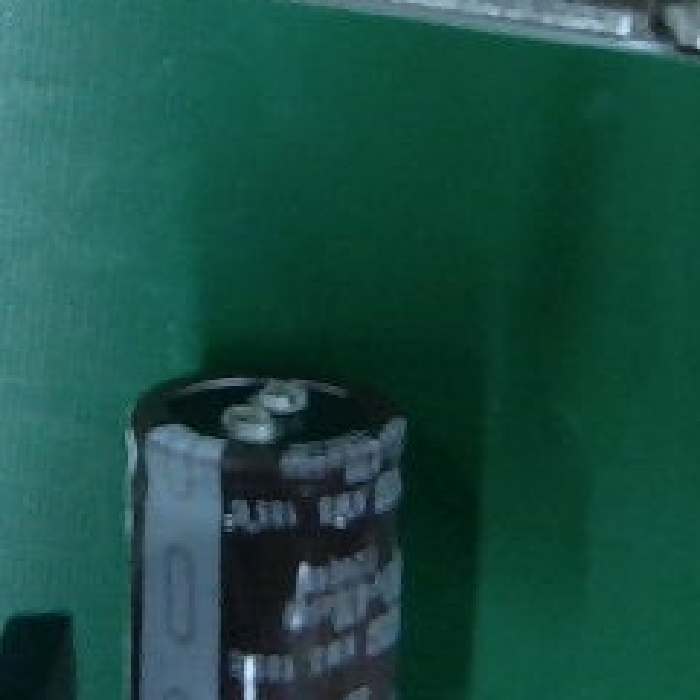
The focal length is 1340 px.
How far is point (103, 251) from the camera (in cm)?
16.5
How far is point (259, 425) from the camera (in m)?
0.143
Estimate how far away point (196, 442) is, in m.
0.140
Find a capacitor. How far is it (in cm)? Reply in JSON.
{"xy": [268, 617], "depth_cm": 13.9}
